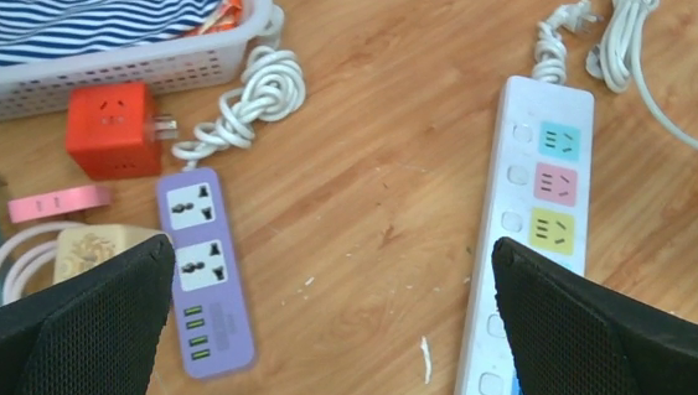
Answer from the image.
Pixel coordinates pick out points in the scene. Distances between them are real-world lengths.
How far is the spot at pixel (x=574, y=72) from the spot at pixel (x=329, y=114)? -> 24.6 cm
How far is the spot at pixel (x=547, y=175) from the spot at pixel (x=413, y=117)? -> 12.8 cm
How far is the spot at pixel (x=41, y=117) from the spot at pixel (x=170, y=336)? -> 23.7 cm
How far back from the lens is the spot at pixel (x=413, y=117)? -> 49.4 cm
